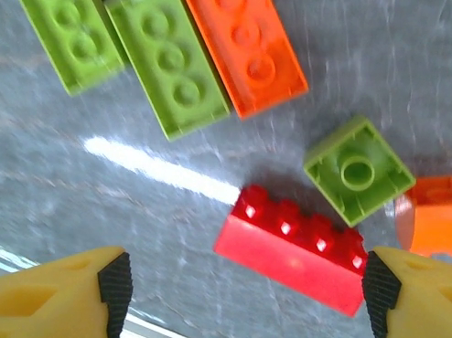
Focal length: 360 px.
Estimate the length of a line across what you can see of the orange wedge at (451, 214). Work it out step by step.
Actual span ≈ 3.4 cm
Opposite edges: (451, 175), (451, 256)
Apparent span = 256 - 175 = 81 px
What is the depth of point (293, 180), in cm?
16.9
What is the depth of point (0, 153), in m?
0.190
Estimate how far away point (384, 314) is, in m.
0.081
